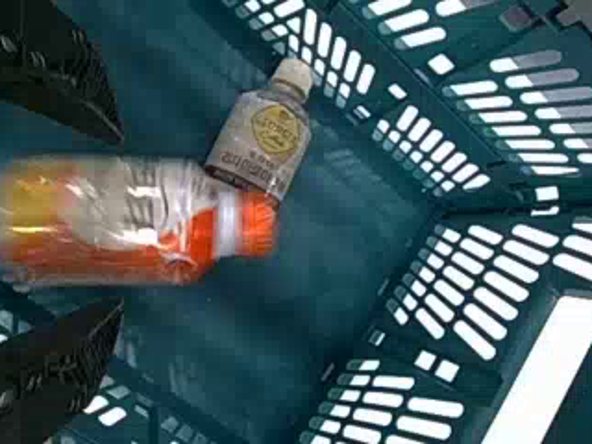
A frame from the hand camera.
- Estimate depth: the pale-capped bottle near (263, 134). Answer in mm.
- I'd estimate 284 mm.
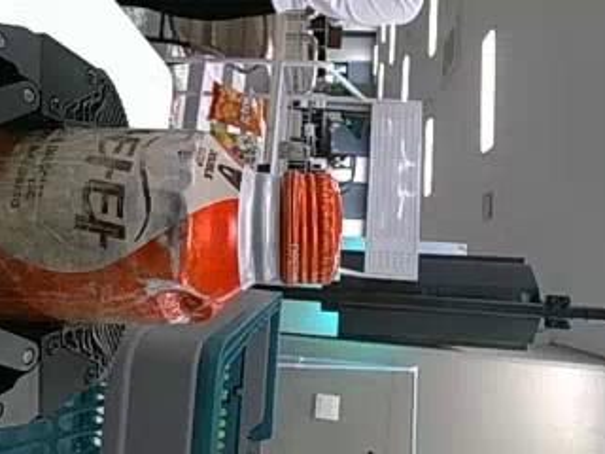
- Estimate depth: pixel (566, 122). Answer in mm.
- I'd estimate 2986 mm.
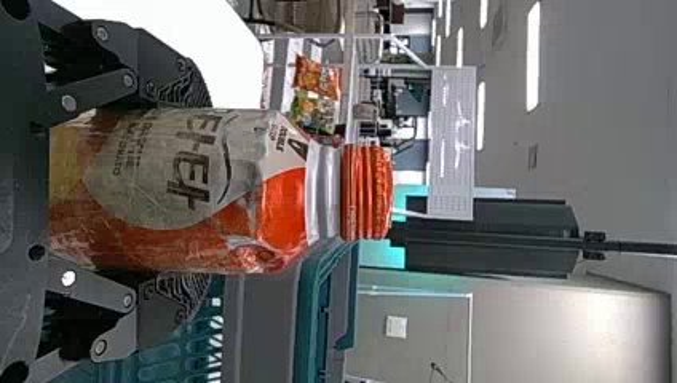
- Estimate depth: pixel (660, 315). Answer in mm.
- I'd estimate 1977 mm.
